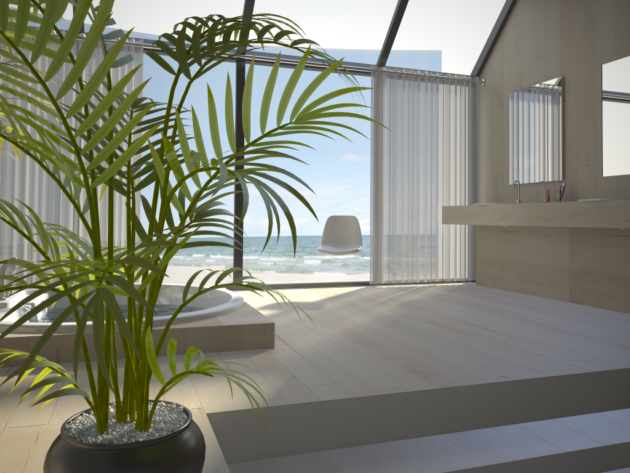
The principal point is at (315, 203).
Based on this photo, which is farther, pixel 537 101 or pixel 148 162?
pixel 537 101

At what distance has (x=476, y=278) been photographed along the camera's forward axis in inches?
213

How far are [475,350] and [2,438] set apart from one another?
6.60ft

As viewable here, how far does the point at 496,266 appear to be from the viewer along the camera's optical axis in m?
5.13

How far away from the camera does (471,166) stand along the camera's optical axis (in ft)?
18.2

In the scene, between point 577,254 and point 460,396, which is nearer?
point 460,396

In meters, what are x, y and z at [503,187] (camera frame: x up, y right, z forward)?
(0.16, 1.82, 5.26)

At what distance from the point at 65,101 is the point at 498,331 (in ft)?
11.8

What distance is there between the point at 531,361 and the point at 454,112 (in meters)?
3.44

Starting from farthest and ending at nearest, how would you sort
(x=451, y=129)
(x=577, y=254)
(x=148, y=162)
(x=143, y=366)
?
(x=451, y=129) → (x=577, y=254) → (x=148, y=162) → (x=143, y=366)

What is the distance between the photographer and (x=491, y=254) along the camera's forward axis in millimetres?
5199

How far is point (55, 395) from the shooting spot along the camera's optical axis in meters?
0.95

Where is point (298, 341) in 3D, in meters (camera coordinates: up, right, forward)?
(-0.72, -0.08, 2.83)

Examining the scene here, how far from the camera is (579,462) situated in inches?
75.9

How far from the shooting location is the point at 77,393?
3.22 feet

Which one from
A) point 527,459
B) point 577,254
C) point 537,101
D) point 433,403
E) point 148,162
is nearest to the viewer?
point 148,162

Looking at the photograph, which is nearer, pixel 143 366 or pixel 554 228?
pixel 143 366

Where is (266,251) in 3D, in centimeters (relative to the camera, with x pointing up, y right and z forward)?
(-134, -137, 1525)

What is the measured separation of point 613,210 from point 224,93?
12855mm

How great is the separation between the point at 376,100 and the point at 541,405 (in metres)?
3.49

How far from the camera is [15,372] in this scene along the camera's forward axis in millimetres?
952

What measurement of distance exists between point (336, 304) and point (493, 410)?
2016 millimetres

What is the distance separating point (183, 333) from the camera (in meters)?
2.54
